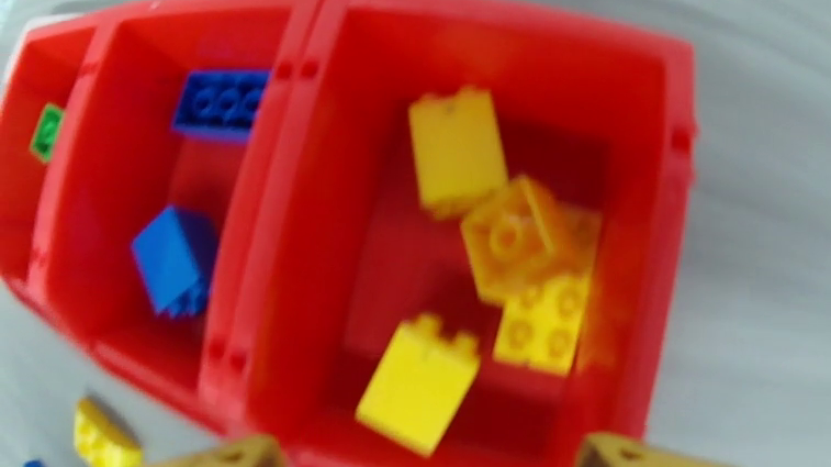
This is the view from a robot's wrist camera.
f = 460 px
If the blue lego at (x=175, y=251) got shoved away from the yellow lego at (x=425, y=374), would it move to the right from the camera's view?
no

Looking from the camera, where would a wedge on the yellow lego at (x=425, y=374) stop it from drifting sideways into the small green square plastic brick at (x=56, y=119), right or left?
left

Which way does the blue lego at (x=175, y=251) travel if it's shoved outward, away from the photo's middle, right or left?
left

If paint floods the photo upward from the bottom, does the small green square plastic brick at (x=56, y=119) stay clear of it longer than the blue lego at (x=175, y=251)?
yes

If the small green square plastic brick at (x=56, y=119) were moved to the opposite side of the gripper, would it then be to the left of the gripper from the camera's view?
no

